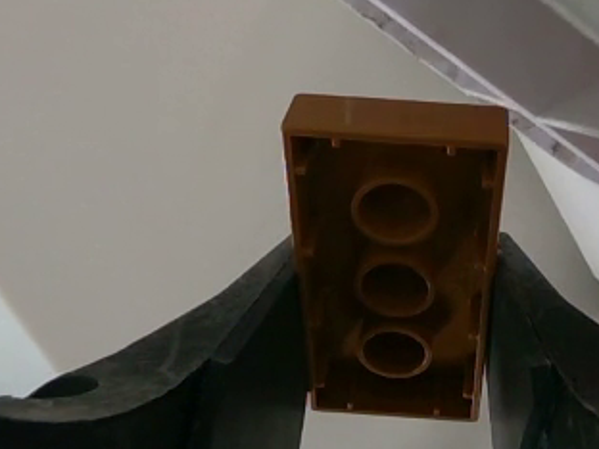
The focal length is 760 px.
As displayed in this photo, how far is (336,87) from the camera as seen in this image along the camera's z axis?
0.79m

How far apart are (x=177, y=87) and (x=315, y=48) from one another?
0.15 m

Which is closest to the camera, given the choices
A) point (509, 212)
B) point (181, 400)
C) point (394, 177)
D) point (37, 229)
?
point (181, 400)

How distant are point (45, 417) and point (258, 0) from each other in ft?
2.50

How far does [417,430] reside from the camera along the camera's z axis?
86.0 cm

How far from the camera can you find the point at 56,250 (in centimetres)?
85.2

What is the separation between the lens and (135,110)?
0.81 metres

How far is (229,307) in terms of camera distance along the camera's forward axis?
4.20 inches

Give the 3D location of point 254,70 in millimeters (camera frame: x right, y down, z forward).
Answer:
(-46, -162, 795)

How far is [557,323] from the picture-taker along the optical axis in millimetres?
94

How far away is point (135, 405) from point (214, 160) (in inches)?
29.85

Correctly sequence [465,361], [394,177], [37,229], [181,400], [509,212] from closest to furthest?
[181,400] → [394,177] → [465,361] → [509,212] → [37,229]

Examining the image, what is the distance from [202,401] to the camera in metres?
0.08

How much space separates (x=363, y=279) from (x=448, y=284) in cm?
1.5

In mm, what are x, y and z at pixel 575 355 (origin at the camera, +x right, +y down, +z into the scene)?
(31, 15, 83)

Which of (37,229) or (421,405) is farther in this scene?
(37,229)

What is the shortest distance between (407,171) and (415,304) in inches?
1.04

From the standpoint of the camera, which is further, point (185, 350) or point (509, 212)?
point (509, 212)

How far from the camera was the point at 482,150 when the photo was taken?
0.11 m

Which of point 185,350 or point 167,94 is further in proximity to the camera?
point 167,94

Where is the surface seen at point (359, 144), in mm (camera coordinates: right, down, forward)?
(9, -12, 116)

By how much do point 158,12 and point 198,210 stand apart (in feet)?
0.69

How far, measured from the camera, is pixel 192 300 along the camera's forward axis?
85.7cm
